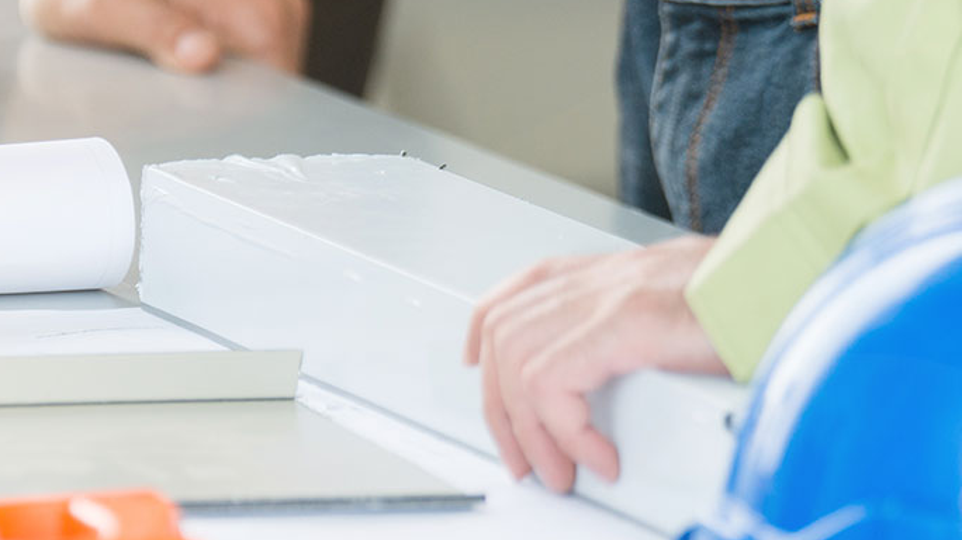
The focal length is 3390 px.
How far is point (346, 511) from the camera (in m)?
1.53
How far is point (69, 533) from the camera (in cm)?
143.9
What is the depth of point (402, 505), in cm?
153.8
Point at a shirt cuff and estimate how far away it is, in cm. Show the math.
Location: (782, 238)
Opposite edges: (716, 349), (838, 146)
Span in the image = sqrt((838 - 716)^2 + (349 - 146)^2) = 237 px
Physical span: about 10.7 cm
Distance = focal length * physical span / span in the image = 3390 * 10.7 / 237 = 153.1 cm
